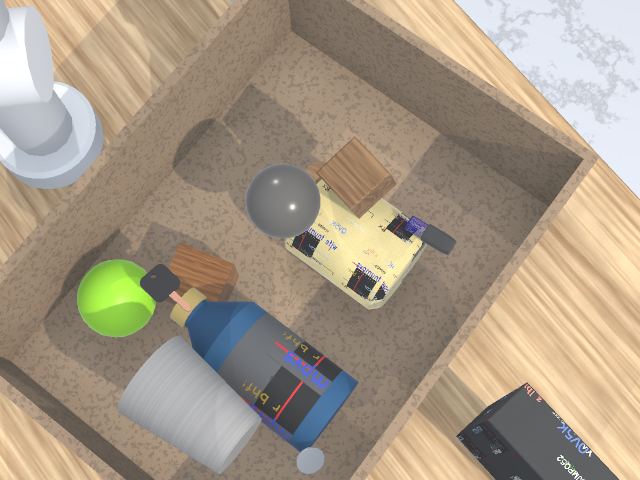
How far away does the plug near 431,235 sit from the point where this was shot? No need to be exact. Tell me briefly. That's 699 millimeters.
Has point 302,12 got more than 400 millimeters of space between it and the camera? Yes.
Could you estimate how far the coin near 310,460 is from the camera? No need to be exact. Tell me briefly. Looks like 672 millimeters.
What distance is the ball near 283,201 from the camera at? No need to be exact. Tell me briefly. Close to 663 millimeters.
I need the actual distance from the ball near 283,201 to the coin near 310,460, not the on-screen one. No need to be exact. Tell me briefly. My estimate is 191 millimeters.
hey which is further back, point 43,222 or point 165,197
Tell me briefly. point 165,197
